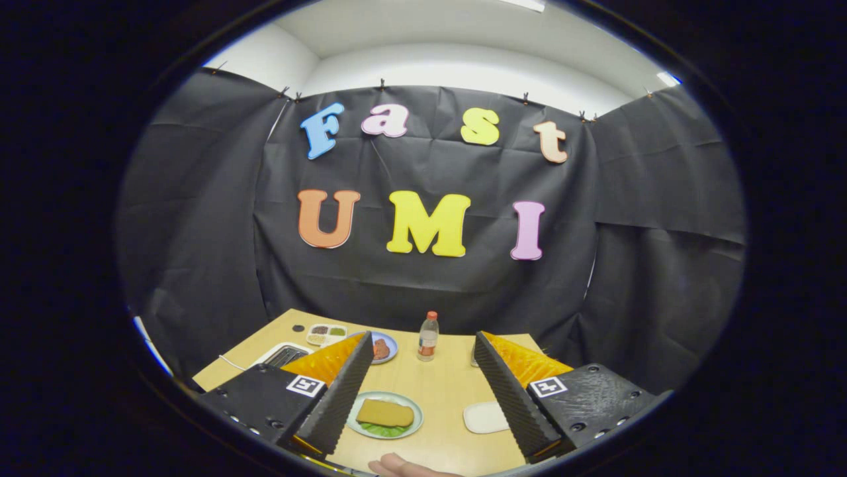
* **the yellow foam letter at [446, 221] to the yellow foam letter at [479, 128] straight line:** 56.2 cm.
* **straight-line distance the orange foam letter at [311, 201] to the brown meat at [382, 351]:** 83.3 cm.
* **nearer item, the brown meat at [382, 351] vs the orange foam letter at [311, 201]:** The brown meat.
